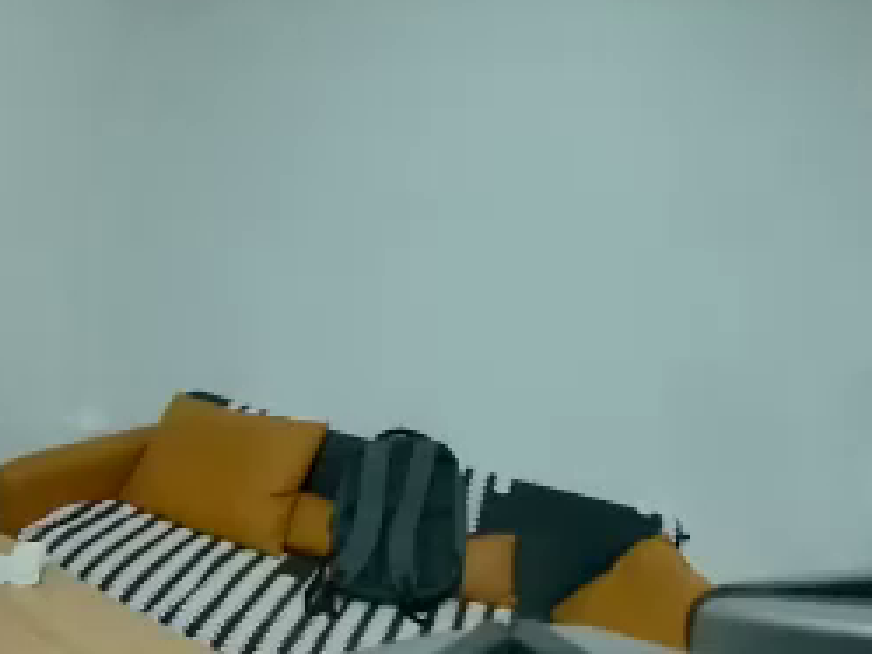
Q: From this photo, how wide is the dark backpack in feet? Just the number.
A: 1.0
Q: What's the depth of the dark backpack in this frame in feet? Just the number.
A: 4.1
